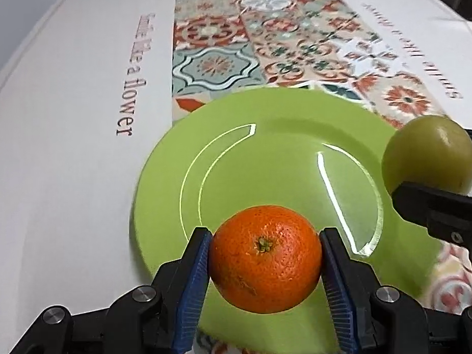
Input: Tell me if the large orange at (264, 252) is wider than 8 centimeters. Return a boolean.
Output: false
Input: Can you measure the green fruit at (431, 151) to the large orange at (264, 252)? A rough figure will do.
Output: ~8 centimeters
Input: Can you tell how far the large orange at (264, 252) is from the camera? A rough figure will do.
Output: ~10 centimeters
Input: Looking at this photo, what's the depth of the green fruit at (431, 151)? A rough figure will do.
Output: ~12 centimeters
